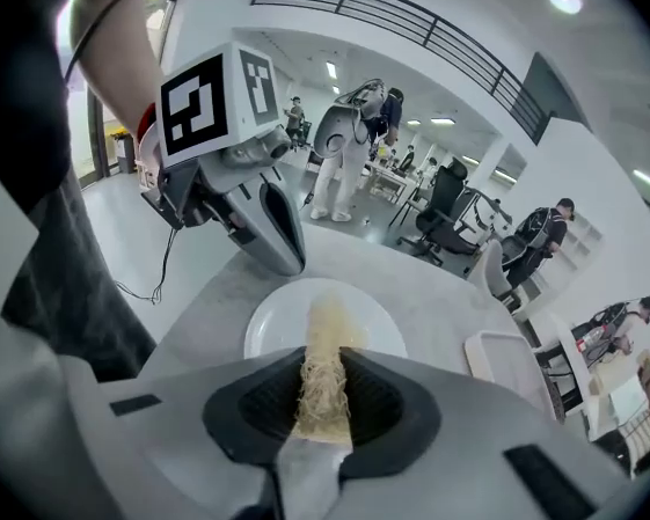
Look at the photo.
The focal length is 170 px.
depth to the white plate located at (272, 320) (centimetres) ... 15.5
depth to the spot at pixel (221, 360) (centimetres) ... 11.8
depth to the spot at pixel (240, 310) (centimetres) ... 15.5
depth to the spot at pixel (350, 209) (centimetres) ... 233.2
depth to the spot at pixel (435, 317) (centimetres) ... 22.9
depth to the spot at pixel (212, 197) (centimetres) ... 12.0
